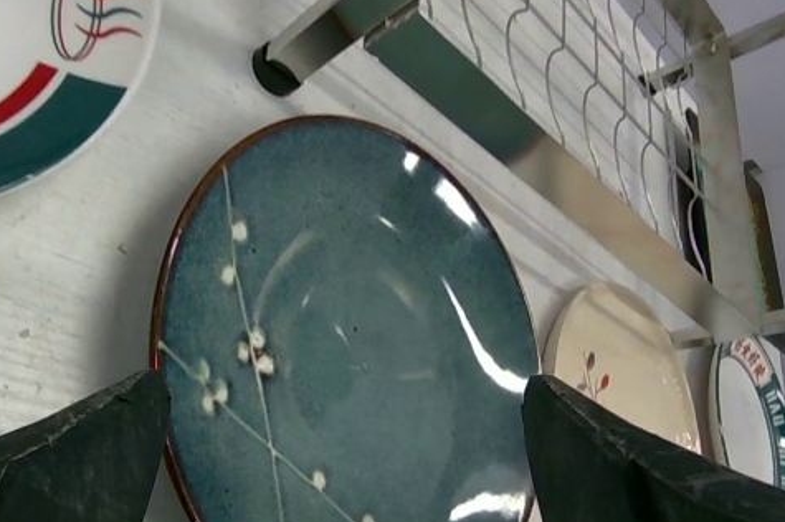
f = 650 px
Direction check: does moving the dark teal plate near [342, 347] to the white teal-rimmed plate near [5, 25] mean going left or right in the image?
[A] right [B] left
B
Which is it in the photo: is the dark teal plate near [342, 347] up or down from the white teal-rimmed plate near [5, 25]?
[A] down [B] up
A
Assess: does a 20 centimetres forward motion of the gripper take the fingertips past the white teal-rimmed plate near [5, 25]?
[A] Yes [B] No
A
